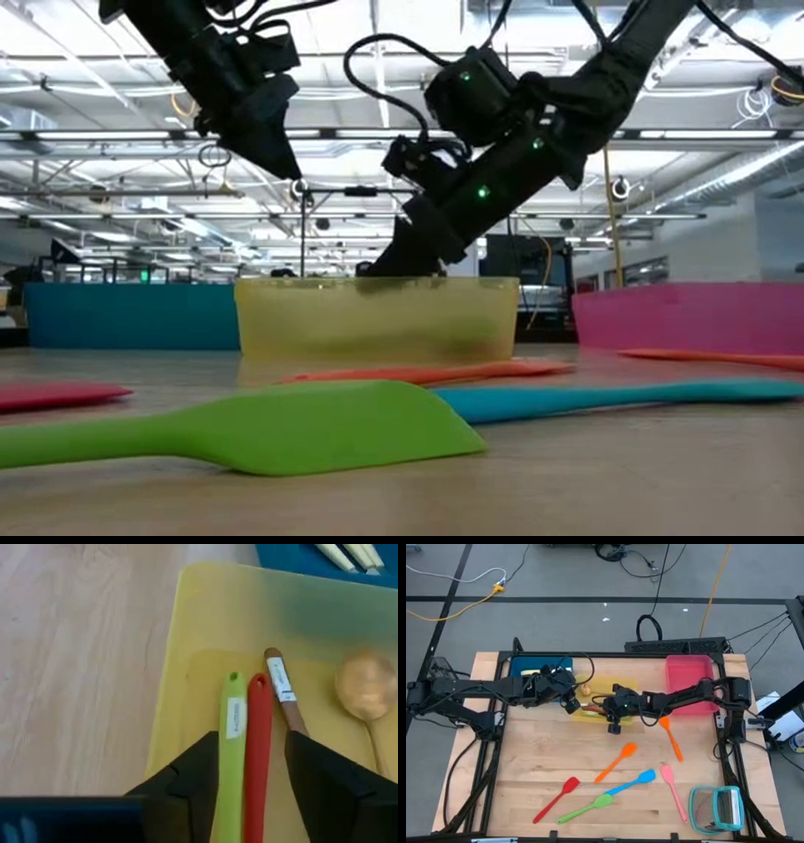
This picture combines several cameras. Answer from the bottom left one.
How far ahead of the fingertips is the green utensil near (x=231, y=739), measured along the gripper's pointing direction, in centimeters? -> 3.7
